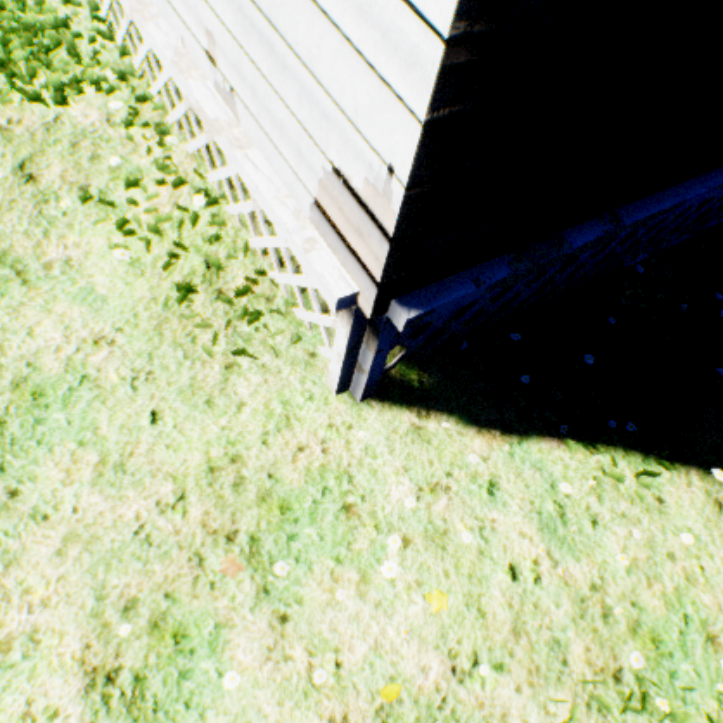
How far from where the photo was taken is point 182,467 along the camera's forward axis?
2.82m

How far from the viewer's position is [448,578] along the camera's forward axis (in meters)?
2.58

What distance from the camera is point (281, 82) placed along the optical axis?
7.38ft

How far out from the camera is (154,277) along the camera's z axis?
3.42m

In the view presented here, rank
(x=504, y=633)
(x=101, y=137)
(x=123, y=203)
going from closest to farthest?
(x=504, y=633)
(x=123, y=203)
(x=101, y=137)

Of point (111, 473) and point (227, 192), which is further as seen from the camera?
point (227, 192)

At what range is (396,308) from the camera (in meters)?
2.35

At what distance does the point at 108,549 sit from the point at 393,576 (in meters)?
1.32

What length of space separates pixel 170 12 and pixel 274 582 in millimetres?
2859

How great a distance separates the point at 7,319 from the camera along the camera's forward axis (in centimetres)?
317

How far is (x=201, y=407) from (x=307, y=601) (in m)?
1.16

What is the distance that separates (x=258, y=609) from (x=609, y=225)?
2559mm

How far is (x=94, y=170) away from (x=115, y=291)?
3.19ft

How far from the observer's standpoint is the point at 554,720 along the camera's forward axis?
2.29 metres

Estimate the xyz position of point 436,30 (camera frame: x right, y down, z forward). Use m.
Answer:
(0.19, -0.82, 1.43)

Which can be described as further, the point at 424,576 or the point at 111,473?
the point at 111,473

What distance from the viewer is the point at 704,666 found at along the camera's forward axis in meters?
2.48

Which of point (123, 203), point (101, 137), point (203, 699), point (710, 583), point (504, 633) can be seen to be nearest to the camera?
point (203, 699)

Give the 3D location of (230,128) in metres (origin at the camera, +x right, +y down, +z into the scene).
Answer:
(-0.60, -1.09, 2.75)

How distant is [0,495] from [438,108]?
8.44 ft

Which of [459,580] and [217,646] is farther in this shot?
[459,580]

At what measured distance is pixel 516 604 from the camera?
100 inches

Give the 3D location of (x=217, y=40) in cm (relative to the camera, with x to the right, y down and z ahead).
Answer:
(-63, -142, 262)
